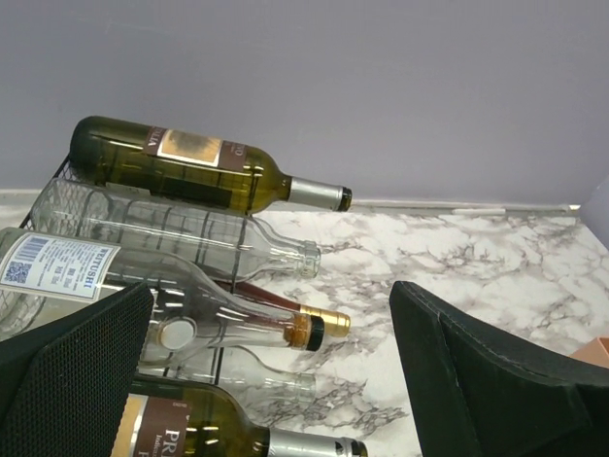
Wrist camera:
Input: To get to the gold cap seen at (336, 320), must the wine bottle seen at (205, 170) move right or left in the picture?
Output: right
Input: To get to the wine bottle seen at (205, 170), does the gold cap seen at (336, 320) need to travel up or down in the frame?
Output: up
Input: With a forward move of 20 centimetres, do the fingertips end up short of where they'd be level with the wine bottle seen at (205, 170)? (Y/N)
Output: Y
